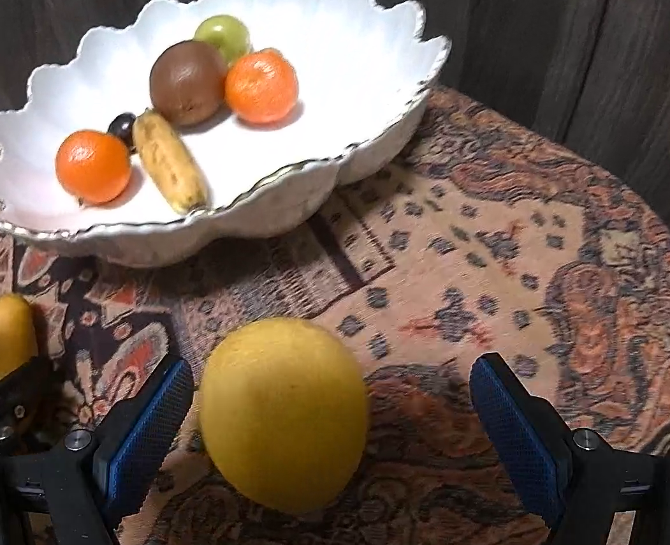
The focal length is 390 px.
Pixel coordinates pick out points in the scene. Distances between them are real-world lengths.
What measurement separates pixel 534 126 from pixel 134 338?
328mm

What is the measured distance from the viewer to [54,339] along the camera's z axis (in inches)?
6.35

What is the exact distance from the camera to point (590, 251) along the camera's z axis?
0.176 meters

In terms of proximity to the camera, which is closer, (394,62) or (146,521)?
(146,521)

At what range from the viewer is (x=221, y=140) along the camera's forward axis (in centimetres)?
23.0

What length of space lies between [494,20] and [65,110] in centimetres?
34.4

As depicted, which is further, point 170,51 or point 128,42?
point 128,42

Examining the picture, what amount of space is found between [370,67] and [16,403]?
26.4cm

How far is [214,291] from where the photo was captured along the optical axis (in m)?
0.176

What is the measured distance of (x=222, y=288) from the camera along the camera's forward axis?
177 mm

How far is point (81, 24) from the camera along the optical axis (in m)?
0.305

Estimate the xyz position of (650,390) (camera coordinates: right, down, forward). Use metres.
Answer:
(0.145, 0.057, 0.132)

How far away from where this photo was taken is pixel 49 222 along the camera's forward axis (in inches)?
6.25

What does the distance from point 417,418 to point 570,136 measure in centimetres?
26.0

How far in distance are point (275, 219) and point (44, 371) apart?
123 mm

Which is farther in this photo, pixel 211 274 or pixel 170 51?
pixel 170 51

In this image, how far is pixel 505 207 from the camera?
195 millimetres

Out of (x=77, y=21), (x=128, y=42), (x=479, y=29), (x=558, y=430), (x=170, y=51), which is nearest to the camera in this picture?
(x=558, y=430)

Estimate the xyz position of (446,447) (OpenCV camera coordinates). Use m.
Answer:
(0.041, 0.065, 0.133)

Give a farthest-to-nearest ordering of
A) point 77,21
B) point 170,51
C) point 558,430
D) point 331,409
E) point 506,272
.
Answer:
point 77,21, point 170,51, point 506,272, point 331,409, point 558,430

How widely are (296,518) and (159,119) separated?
21.1 centimetres

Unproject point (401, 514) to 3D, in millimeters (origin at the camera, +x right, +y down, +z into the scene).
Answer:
(24, 86, 120)

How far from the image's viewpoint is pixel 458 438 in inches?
5.28
